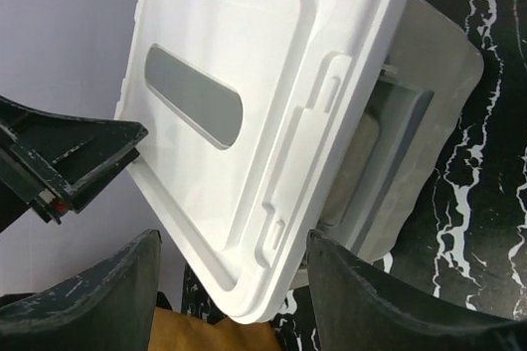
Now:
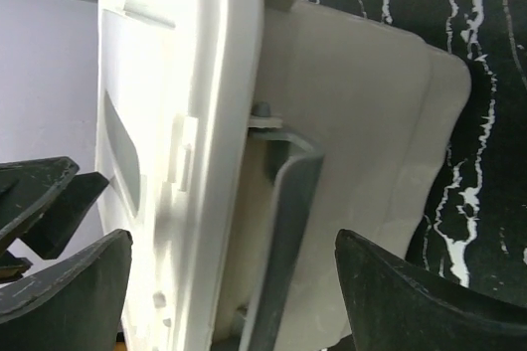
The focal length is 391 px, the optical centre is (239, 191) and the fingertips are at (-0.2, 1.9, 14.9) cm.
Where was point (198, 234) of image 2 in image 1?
[330, 148]
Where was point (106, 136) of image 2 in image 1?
[148, 90]
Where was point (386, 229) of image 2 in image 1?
[414, 174]
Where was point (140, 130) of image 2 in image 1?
[244, 73]
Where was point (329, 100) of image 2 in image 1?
[413, 62]
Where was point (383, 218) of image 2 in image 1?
[415, 163]
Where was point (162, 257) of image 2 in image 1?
[281, 170]
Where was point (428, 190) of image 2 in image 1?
[441, 148]
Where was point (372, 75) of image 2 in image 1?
[438, 48]
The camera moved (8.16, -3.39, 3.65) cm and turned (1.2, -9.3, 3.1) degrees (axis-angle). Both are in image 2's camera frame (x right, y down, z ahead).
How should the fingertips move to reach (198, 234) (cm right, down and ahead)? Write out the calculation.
Match in image 1: (330, 148)
Lens distortion: small
Corrected for the turn = (330, 148) rotated by (-1.2, 9.3, -3.1) degrees = (397, 147)
Disparity in x = 397 - 198 = 199 px
Pixels from centre = 397 - 239 = 158 px
Depth = (focal length * move right - pixels from centre * move ahead) / disparity = (391 * 8.16 - 158 * 3.65) / 199 = (3190.56 - 576.7) / 199 = 2613.86 / 199 = 13.1 cm
Right of the camera = (x - centre x) * depth / focal length = (198 - 239) * 13.1 / 391 = -1.4 cm
Down from the camera = (y - centre y) * depth / focal length = (234 - 191) * 13.1 / 391 = 1.4 cm
Offset = (right, down, depth) - fingertips = (-1.4, 1.4, 13.1) - (-0.2, 1.9, 14.9) = (-1.2, -0.5, -1.8) cm
Between the fingers? maybe
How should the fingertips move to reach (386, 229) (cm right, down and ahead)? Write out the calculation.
Match in image 1: (414, 174)
Lens distortion: small
Corrected for the turn = (414, 174) rotated by (-1.2, 9.3, -3.1) degrees = (496, 169)
Disparity in x = 496 - 386 = 110 px
Pixels from centre = 496 - 239 = 257 px
Depth = (focal length * move right - pixels from centre * move ahead) / disparity = (391 * 8.16 - 257 * 3.65) / 110 = (3190.56 - 938.05) / 110 = 2252.51 / 110 = 20.5 cm
Right of the camera = (x - centre x) * depth / focal length = (386 - 239) * 20.5 / 391 = 7.7 cm
Down from the camera = (y - centre y) * depth / focal length = (229 - 191) * 20.5 / 391 = 2.0 cm
Offset = (right, down, depth) - fingertips = (7.7, 2.0, 20.5) - (-0.2, 1.9, 14.9) = (7.9, 0.1, 5.6) cm
Between the fingers? no
